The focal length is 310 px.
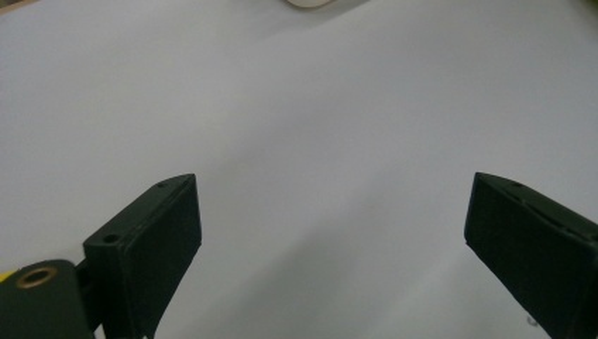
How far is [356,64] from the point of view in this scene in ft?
0.734

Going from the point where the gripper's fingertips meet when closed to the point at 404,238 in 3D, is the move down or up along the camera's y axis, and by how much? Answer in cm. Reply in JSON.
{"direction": "down", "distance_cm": 2.6}

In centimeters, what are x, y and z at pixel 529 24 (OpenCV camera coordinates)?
(18.0, -11.3, 23.8)

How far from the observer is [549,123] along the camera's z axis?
0.184m

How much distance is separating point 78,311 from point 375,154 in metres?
0.155

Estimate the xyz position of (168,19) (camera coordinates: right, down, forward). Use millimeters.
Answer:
(-117, -134, 271)

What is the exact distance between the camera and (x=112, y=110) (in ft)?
0.695

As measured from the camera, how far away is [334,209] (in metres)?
0.161

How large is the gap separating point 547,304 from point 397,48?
20.4cm

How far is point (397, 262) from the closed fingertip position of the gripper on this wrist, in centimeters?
6.0

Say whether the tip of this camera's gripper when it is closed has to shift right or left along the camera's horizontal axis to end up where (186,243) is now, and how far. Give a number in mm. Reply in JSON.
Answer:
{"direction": "left", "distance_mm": 41}

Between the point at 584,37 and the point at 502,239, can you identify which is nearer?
the point at 502,239

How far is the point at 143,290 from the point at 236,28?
0.240 metres

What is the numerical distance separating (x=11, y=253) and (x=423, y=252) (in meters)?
0.209

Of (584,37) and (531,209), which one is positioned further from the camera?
(584,37)

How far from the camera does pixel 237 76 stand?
223 mm

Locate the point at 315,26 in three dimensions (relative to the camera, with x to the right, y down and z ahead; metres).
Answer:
(0.013, -0.119, 0.252)

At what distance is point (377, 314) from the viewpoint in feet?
0.436

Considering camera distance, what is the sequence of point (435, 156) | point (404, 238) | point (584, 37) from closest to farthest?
point (404, 238) < point (435, 156) < point (584, 37)

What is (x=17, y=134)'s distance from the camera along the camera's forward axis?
0.669 ft

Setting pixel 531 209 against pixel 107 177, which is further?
pixel 107 177

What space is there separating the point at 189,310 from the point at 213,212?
0.159 feet

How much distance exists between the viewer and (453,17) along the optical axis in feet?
0.814

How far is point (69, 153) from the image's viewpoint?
19.3 cm

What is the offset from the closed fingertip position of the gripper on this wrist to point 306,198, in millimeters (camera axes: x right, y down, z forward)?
(-6, 8, 52)

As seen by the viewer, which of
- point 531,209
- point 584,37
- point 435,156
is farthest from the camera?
point 584,37

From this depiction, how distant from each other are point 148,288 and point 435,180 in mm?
148
